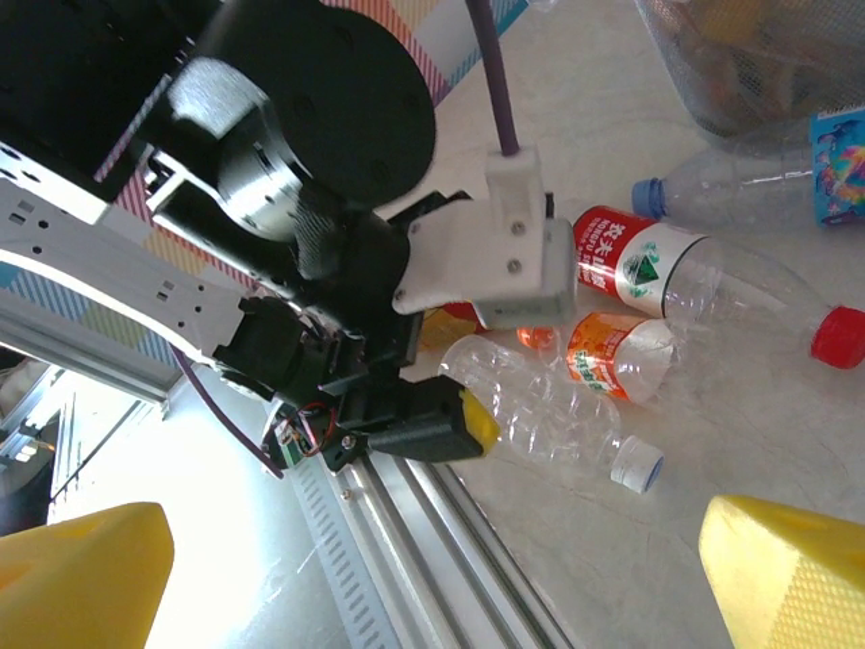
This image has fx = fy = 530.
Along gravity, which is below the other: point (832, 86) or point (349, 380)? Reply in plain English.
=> Of point (832, 86) and point (349, 380), point (832, 86) is lower.
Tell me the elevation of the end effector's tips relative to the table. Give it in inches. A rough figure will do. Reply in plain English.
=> The fingertips are 11 in off the table.
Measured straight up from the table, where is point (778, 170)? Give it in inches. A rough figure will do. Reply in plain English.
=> Measured up from the table, point (778, 170) is at 2 in.
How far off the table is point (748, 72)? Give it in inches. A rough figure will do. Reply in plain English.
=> Relative to the table, the height of point (748, 72) is 3 in.
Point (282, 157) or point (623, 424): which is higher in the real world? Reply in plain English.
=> Of point (282, 157) and point (623, 424), point (282, 157) is higher.
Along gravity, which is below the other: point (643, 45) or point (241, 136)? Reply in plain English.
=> Of point (643, 45) and point (241, 136), point (643, 45) is lower.
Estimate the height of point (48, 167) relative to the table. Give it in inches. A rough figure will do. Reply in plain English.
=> Relative to the table, the height of point (48, 167) is 13 in.
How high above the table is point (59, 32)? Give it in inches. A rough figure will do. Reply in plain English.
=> Relative to the table, the height of point (59, 32) is 14 in.
